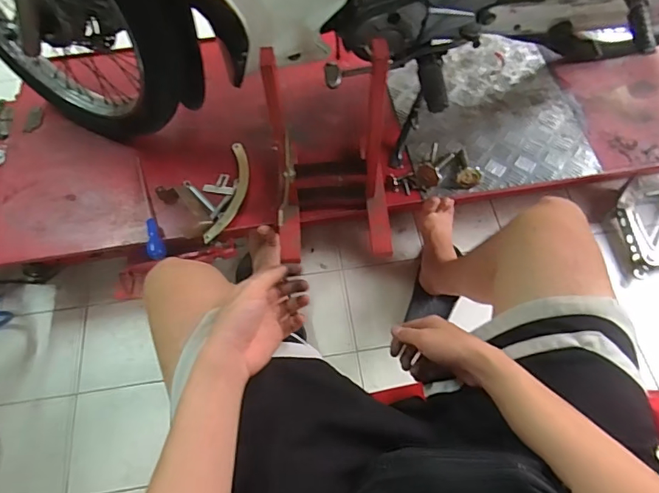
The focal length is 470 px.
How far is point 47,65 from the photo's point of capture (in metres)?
1.00

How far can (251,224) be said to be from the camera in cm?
95.2

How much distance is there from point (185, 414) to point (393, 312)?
69.4 centimetres

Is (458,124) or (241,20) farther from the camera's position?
(458,124)

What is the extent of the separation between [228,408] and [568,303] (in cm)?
35.7

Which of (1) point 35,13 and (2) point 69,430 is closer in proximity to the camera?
(1) point 35,13

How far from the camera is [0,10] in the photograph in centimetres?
93.0

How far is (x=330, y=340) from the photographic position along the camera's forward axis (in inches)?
40.40

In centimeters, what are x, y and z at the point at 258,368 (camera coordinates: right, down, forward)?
(-7.1, 12.1, 46.9)

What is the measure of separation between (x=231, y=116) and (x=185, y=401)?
778 millimetres

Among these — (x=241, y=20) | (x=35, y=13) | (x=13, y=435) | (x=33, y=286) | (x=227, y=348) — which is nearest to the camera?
(x=227, y=348)

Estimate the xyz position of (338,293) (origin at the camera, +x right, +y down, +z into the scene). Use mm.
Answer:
(20, 107, 1079)

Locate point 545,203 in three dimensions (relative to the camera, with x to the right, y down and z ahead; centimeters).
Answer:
(25.9, -5.2, 56.9)

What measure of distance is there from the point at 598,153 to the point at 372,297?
1.888 ft

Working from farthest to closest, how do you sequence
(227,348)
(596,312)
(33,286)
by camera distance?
(33,286), (596,312), (227,348)

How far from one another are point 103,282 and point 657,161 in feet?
4.04

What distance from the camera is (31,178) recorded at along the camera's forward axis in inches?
40.42

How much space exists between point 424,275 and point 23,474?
879mm

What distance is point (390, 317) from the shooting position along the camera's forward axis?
1.04m

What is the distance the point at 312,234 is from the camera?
3.710ft

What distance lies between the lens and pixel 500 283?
581 millimetres

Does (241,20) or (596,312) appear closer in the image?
(596,312)

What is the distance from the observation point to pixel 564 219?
54.1 cm
